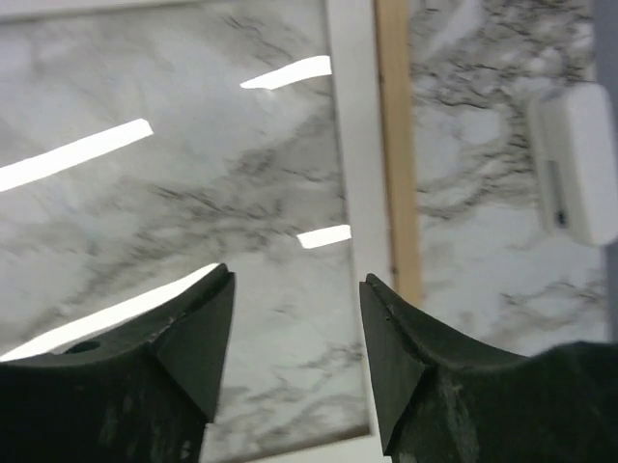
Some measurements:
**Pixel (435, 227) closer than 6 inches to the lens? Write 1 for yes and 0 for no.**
0

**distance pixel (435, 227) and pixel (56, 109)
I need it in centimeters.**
24.0 centimeters

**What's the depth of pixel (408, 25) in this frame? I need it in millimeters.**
221 millimeters

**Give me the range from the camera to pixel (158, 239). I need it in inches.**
9.1 inches

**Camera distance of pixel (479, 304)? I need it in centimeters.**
28.9 centimeters

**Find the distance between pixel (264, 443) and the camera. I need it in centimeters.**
28.9 centimeters

